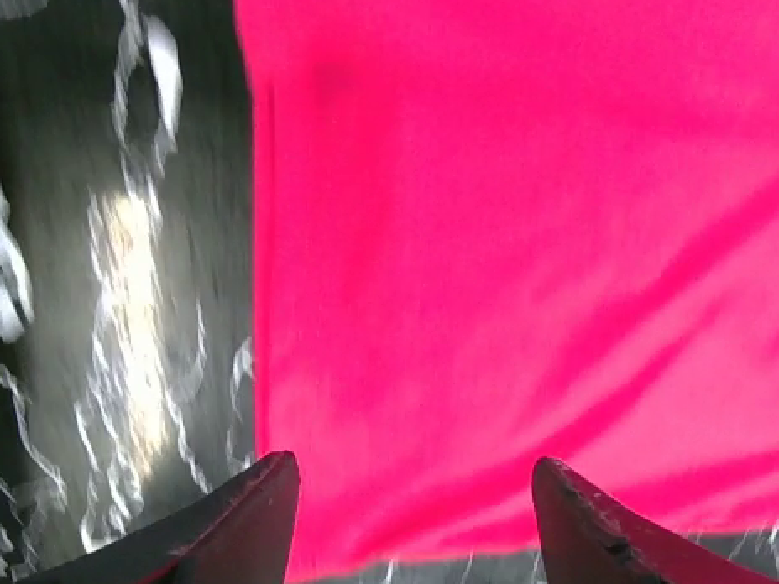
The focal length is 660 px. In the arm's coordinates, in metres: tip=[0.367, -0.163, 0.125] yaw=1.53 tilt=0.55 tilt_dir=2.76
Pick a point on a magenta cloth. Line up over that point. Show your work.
Magenta cloth: at (623, 229)
Going straight down, the gripper lands at: (358, 340)
Error right in the picture: about 0.104 m
Error up in the picture: about 0.042 m
Picture right, in the arm's axes = (cos(yaw), sin(yaw)) = (cos(1.53), sin(1.53)) = (0.041, 0.999)
Picture up, in the arm's axes = (-sin(yaw), cos(yaw)) = (-0.999, 0.041)
Move = error right * picture right + error up * picture up = 0.104 * (0.041, 0.999) + 0.042 * (-0.999, 0.041) = (-0.038, 0.106) m
Target = tip + move = (0.367, -0.163) + (-0.038, 0.106) = (0.329, -0.057) m
Length of the move = sqrt((-0.038)^2 + 0.106^2) = 0.113 m
Lined up already (within 0.02 m)? 0.113 >= 0.02, so no
